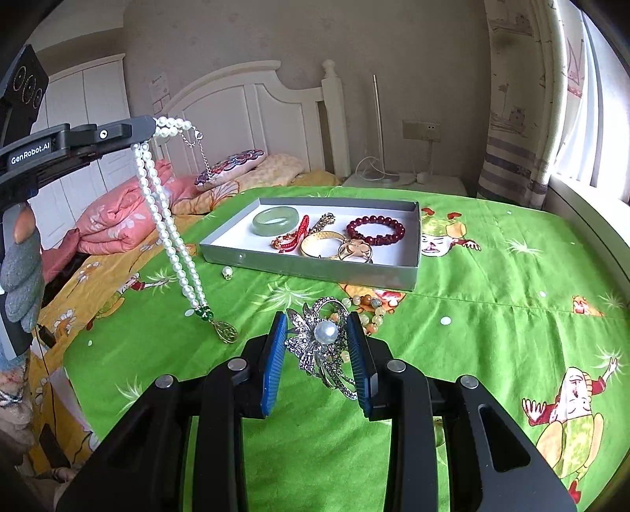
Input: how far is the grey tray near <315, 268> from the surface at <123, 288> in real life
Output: Looks like 337mm.
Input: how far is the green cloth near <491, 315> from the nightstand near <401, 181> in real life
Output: Looks like 828mm.
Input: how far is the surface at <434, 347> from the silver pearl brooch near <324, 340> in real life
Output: Looks like 127mm.
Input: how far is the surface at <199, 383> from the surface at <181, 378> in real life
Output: Looks like 161mm.
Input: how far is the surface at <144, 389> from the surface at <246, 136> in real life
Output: Looks like 1331mm.
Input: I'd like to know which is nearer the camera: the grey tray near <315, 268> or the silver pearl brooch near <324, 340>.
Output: The silver pearl brooch, by the look of it.
